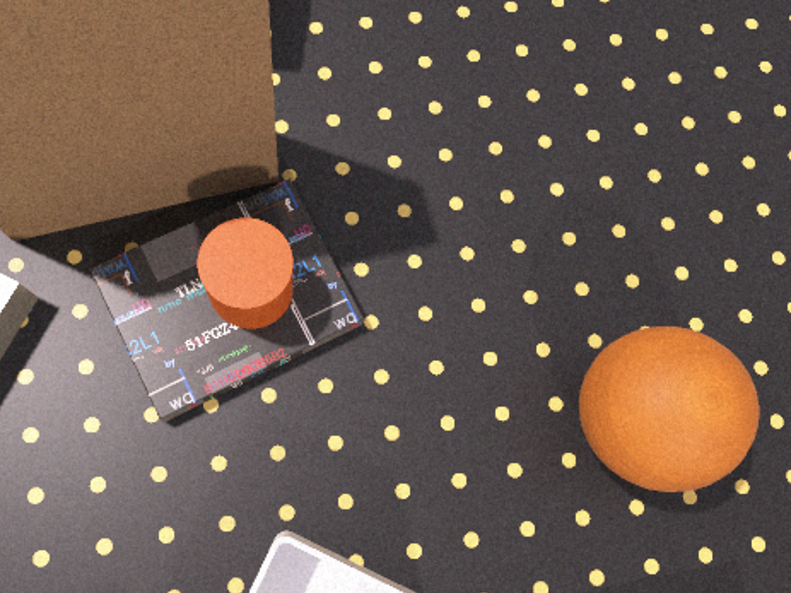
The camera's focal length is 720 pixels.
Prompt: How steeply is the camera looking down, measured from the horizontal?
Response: 73°

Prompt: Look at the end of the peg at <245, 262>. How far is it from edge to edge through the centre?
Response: 31mm

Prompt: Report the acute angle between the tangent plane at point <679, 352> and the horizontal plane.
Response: 36°

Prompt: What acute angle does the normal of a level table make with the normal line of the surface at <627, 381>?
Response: 51°

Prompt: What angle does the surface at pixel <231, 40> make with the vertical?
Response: 0°

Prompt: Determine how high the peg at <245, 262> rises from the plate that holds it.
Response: 31mm

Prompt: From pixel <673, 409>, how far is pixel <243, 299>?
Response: 139mm

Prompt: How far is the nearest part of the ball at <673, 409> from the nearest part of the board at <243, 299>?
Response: 81mm

